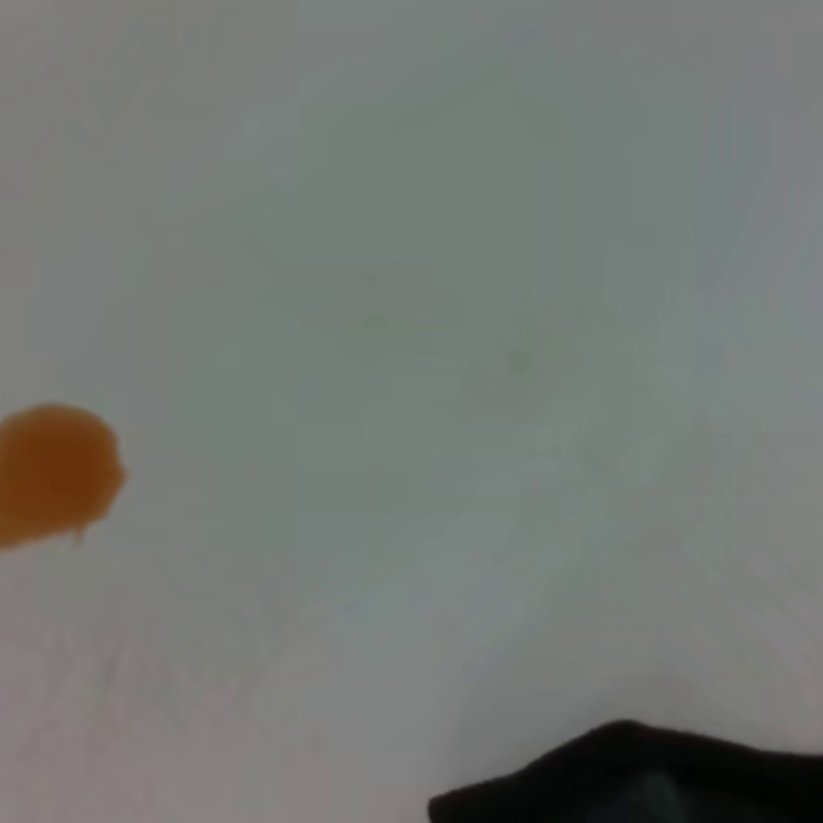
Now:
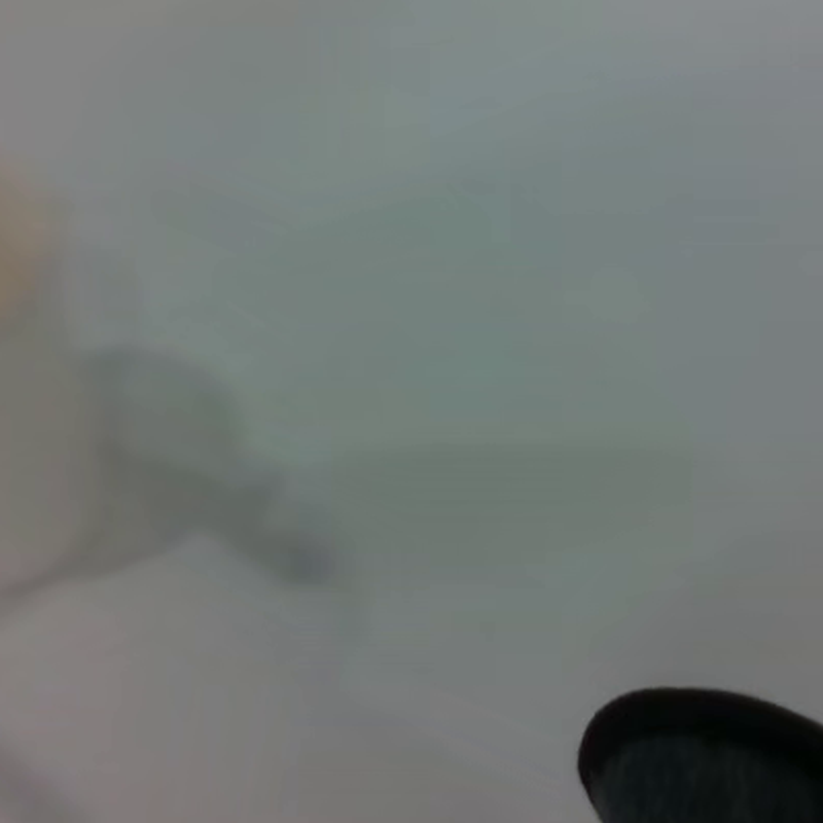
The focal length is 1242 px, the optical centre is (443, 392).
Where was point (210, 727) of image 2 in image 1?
out of view
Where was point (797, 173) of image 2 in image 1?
out of view
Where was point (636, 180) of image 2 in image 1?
out of view
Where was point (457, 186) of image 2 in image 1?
out of view
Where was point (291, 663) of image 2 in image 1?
out of view
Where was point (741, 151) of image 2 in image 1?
out of view
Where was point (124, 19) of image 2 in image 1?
out of view
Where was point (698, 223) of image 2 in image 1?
out of view
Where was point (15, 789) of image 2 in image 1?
out of view
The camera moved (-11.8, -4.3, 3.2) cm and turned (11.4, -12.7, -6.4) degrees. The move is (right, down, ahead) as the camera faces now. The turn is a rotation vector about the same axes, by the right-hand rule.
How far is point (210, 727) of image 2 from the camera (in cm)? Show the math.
Match in image 1: out of view, so can't triangulate
Depth ≈ 27.2 cm
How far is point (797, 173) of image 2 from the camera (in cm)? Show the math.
Match in image 1: out of view, so can't triangulate
Depth ≈ 38.1 cm
